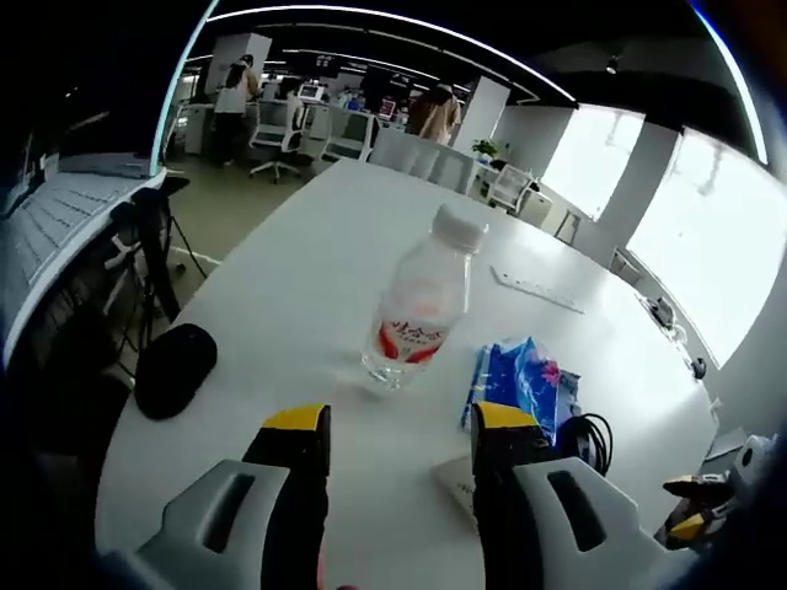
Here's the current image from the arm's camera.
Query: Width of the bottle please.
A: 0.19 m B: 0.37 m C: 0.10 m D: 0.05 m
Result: D
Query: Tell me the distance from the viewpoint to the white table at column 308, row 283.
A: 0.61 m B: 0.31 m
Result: B
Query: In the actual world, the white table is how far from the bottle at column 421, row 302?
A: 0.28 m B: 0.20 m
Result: B
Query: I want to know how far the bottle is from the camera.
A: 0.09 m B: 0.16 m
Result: B
